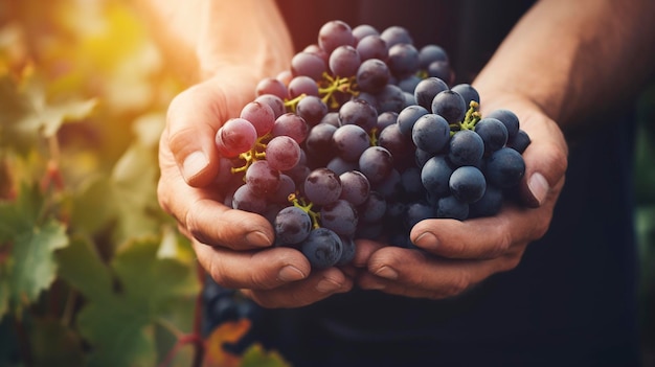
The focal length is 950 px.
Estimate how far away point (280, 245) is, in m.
0.469
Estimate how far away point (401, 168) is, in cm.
50.7
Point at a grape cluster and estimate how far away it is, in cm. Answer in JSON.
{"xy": [366, 145], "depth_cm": 48.8}
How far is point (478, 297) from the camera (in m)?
0.641
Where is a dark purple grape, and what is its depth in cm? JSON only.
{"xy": [436, 176], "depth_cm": 47.1}
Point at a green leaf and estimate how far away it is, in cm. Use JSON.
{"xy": [36, 260], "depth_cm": 58.5}
